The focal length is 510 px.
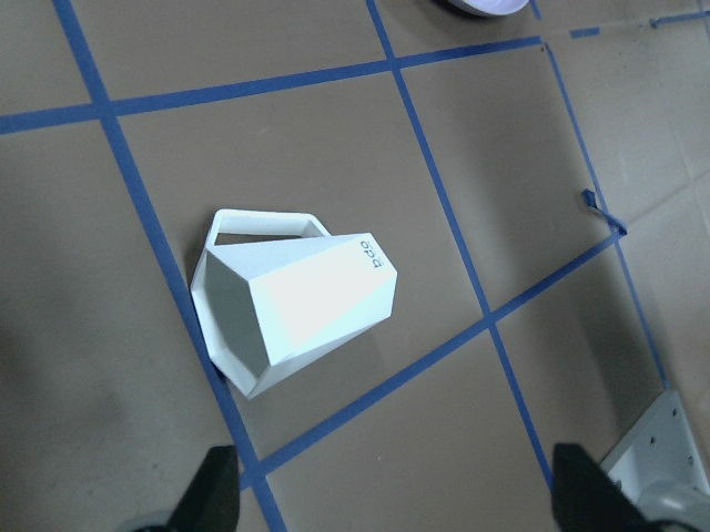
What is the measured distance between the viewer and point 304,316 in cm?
27.4

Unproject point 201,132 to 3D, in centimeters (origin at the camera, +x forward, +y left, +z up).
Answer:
(33.3, 10.3, 8.6)

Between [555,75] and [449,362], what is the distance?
0.362 metres

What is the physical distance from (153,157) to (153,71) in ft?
0.187

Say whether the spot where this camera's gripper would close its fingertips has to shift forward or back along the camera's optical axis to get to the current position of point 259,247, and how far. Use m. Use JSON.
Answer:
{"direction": "forward", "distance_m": 0.129}

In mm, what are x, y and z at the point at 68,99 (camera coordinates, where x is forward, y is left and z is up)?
(291, 166, 95)

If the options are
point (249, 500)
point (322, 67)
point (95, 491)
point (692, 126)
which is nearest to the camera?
point (95, 491)

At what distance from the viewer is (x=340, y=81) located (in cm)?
40.4

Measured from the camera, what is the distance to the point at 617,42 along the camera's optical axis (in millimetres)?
672

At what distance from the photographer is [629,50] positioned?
2.261ft

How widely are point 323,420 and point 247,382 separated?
0.285 feet

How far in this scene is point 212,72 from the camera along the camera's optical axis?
344 mm

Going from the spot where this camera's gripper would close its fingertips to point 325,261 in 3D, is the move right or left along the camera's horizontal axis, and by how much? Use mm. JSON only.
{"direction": "left", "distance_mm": 32}

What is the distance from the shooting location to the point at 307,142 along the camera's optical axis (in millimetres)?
378

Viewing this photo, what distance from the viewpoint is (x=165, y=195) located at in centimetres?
31.4

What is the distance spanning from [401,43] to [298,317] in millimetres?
291

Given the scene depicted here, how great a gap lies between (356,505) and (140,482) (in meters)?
0.147

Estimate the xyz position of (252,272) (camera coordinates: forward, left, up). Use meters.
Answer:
(0.263, 0.055, -0.004)

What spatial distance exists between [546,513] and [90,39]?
0.511 meters

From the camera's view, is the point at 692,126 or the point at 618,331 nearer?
the point at 618,331

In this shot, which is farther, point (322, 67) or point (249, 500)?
point (322, 67)

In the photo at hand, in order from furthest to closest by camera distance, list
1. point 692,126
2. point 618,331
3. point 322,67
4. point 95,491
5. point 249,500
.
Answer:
point 692,126, point 618,331, point 322,67, point 249,500, point 95,491

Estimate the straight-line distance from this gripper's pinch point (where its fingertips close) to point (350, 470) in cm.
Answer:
21.4

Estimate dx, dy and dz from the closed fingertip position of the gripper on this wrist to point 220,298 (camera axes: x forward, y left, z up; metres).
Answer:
(0.124, 0.089, 0.040)

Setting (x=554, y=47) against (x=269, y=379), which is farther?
(x=554, y=47)

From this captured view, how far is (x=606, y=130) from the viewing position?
2.042 feet

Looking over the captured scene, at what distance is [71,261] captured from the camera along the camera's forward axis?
0.279m
